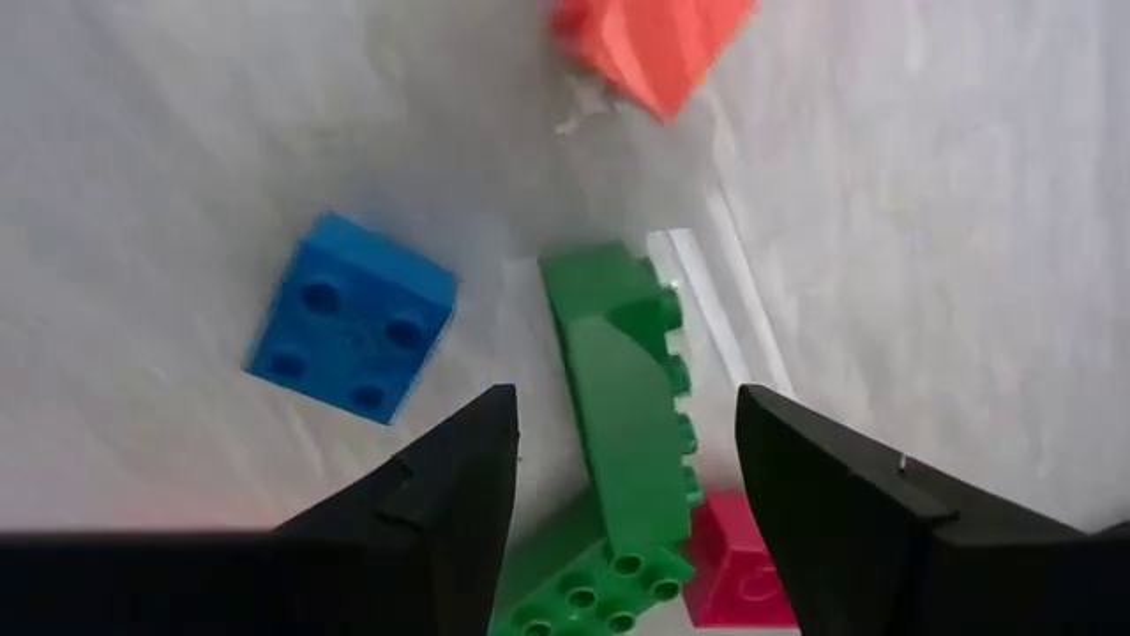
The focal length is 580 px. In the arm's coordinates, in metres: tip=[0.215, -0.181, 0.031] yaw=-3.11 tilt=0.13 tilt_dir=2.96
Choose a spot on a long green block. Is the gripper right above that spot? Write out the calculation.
Long green block: pixel (617, 416)
Where the gripper would land: (613, 398)
Error right in the picture ≈ 0.001 m
Error up in the picture ≈ -0.005 m
Picture right, in the arm's axes = (cos(yaw), sin(yaw)) = (cos(-3.11), sin(-3.11)) = (-1.000, -0.032)
Picture up, in the arm's axes = (-sin(yaw), cos(yaw)) = (0.032, -1.000)
Move = error right × picture right + error up × picture up = 0.001 × (-1.000, -0.032) + (-0.005) × (0.032, -1.000) = (-0.001, 0.005) m
Goal = tip + move = (0.215, -0.181) + (-0.001, 0.005) = (0.214, -0.176) m
Distance to move = √((-0.001)² + 0.005²) = 0.005 m
Lined up (within 0.02 m)? 0.005 < 0.02, so yes
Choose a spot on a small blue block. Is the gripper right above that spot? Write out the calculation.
Small blue block: pixel (350, 317)
Where the gripper would land: (613, 398)
Error right in the picture ≈ -0.052 m
Error up in the picture ≈ 0.016 m
Picture right, in the arm's axes = (cos(yaw), sin(yaw)) = (cos(-3.11), sin(-3.11)) = (-1.000, -0.032)
Picture up, in the arm's axes = (-sin(yaw), cos(yaw)) = (0.032, -1.000)
Move = error right × picture right + error up × picture up = -0.052 × (-1.000, -0.032) + 0.016 × (0.032, -1.000) = (0.053, -0.014) m
Goal = tip + move = (0.215, -0.181) + (0.053, -0.014) = (0.268, -0.195) m
Distance to move = √(0.053² + (-0.014)²) = 0.055 m
Lined up (within 0.02 m)? 0.055 ≥ 0.02, so no
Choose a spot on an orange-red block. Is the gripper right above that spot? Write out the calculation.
Orange-red block: pixel (645, 43)
Where the gripper would land: (613, 398)
Error right in the picture ≈ 0.003 m
Error up in the picture ≈ 0.064 m
Picture right, in the arm's axes = (cos(yaw), sin(yaw)) = (cos(-3.11), sin(-3.11)) = (-1.000, -0.032)
Picture up, in the arm's axes = (-sin(yaw), cos(yaw)) = (0.032, -1.000)
Move = error right × picture right + error up × picture up = 0.003 × (-1.000, -0.032) + 0.064 × (0.032, -1.000) = (-0.001, -0.064) m
Goal = tip + move = (0.215, -0.181) + (-0.001, -0.064) = (0.214, -0.245) m
Distance to move = √((-0.001)² + (-0.064)²) = 0.064 m
Lined up (within 0.02 m)? 0.064 ≥ 0.02, so no
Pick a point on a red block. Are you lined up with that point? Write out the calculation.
Red block: pixel (728, 564)
Where the gripper would land: (613, 398)
Error right in the picture ≈ 0.037 m
Error up in the picture ≈ -0.062 m
Picture right, in the arm's axes = (cos(yaw), sin(yaw)) = (cos(-3.11), sin(-3.11)) = (-1.000, -0.032)
Picture up, in the arm's axes = (-sin(yaw), cos(yaw)) = (0.032, -1.000)
Move = error right × picture right + error up × picture up = 0.037 × (-1.000, -0.032) + (-0.062) × (0.032, -1.000) = (-0.039, 0.061) m
Goal = tip + move = (0.215, -0.181) + (-0.039, 0.061) = (0.176, -0.120) m
Distance to move = √((-0.039)² + 0.061²) = 0.072 m
Lined up (within 0.02 m)? 0.072 ≥ 0.02, so no
